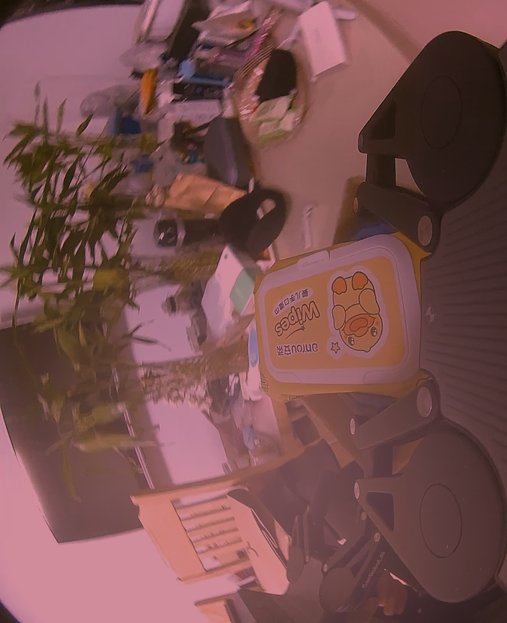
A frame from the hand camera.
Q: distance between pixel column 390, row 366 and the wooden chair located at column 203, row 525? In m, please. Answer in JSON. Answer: {"answer_m": 0.922}
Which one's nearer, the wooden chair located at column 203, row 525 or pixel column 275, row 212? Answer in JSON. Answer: {"answer": "pixel column 275, row 212"}
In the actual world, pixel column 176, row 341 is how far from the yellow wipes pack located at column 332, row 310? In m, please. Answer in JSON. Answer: {"answer_m": 1.184}
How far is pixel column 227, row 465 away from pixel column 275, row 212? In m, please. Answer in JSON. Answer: {"answer_m": 0.996}
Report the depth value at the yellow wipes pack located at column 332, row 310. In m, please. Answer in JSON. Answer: {"answer_m": 0.114}
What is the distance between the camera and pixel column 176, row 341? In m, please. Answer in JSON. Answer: {"answer_m": 1.212}
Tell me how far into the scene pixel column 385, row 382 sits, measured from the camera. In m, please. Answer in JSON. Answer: {"answer_m": 0.096}
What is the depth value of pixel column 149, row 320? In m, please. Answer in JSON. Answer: {"answer_m": 1.176}
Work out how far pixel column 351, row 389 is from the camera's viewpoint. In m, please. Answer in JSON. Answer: {"answer_m": 0.107}
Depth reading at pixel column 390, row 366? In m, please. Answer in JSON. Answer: {"answer_m": 0.096}
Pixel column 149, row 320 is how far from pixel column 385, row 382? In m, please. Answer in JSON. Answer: {"answer_m": 1.215}
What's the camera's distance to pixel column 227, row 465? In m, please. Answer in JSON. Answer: {"answer_m": 1.080}
